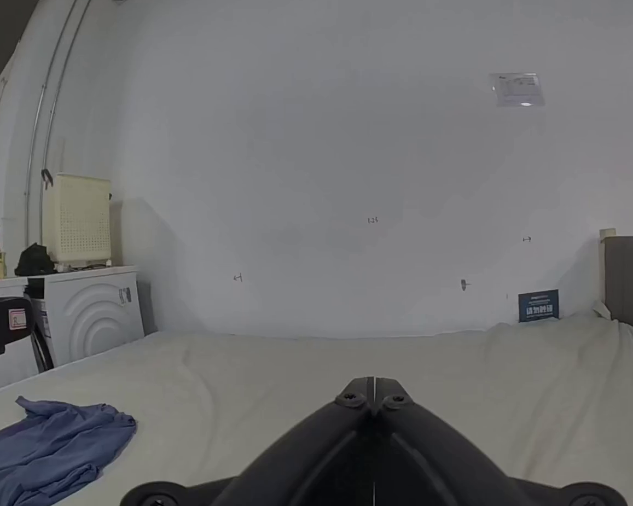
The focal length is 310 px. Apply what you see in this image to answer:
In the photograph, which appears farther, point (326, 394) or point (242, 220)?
point (242, 220)

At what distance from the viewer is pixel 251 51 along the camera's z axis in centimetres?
139.6

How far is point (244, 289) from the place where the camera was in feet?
4.66

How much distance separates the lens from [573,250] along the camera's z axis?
3.064ft

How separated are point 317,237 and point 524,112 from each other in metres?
1.02

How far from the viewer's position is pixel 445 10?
3.476ft

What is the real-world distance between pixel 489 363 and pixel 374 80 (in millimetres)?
1173

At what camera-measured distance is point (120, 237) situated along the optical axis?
1.75 m

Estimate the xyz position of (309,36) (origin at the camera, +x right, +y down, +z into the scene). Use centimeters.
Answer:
(-7.7, -104.9, 128.6)

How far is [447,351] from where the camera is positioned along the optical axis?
2.862 feet

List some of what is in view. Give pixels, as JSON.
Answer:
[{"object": "blue shirt", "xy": [45, 445]}]

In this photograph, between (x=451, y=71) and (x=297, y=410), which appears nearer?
(x=297, y=410)

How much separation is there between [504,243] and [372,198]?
553mm

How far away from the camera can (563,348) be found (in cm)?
65.2

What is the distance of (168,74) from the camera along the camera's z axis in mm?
1604

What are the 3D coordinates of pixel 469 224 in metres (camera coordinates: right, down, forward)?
(0.582, -0.109, 1.084)

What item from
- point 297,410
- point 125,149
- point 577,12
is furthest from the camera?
point 125,149

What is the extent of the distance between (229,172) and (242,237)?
31.8 centimetres
